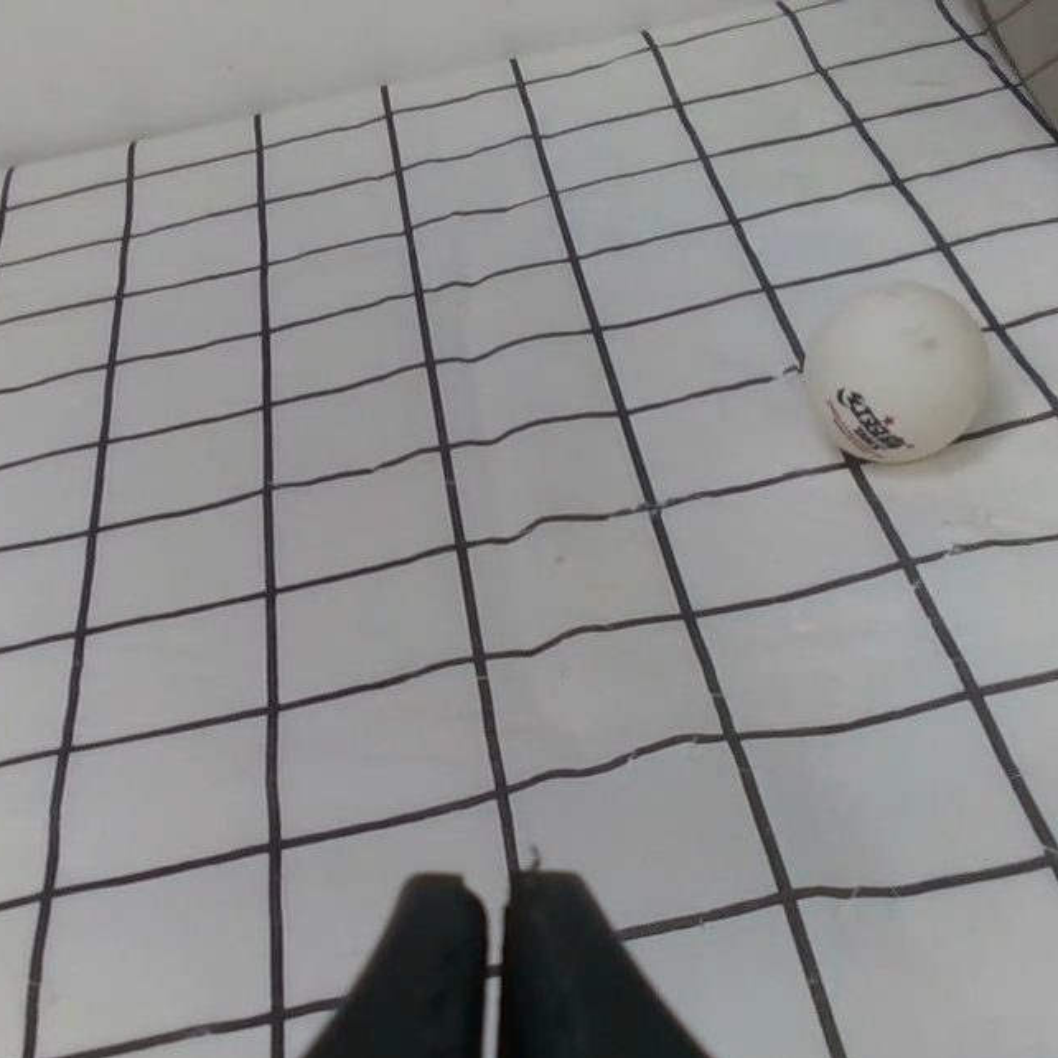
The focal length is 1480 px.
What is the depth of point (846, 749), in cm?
28.6
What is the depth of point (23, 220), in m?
0.518
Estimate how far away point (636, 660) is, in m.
0.313
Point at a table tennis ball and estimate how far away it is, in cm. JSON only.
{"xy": [895, 365], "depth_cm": 31.9}
